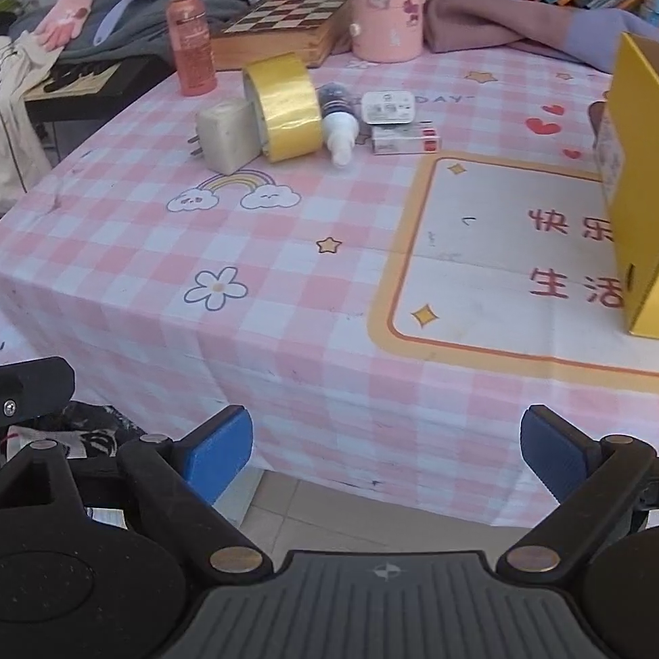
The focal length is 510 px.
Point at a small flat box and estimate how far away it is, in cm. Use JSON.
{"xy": [405, 139], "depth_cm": 39.7}
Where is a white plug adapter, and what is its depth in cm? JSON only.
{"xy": [224, 137], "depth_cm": 36.5}
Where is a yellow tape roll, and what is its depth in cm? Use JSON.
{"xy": [282, 107], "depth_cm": 34.9}
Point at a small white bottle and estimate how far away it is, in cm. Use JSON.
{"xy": [338, 122], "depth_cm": 38.7}
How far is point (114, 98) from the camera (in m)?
0.53
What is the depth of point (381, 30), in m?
0.53
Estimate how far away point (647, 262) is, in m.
0.25
